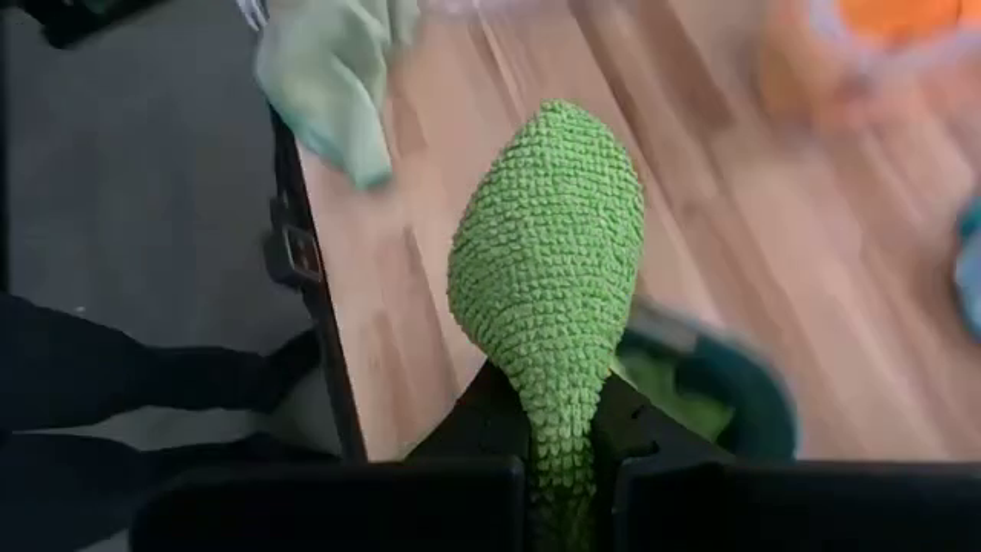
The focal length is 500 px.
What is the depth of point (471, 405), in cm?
7.3
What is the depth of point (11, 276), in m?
1.732
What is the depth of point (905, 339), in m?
0.364
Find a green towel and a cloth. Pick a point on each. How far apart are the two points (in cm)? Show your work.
Green towel: at (549, 235), depth ≈ 8.9 cm
Cloth: at (334, 39), depth ≈ 48.2 cm
Offset in the image plane ≈ 28.1 cm
Depth offset = 48.2 - 8.9 = 39.3 cm
Distance = sqrt(offset in the image plane^2 + depth offset^2) = sqrt(28.1^2 + 39.3^2) = 48.3 cm
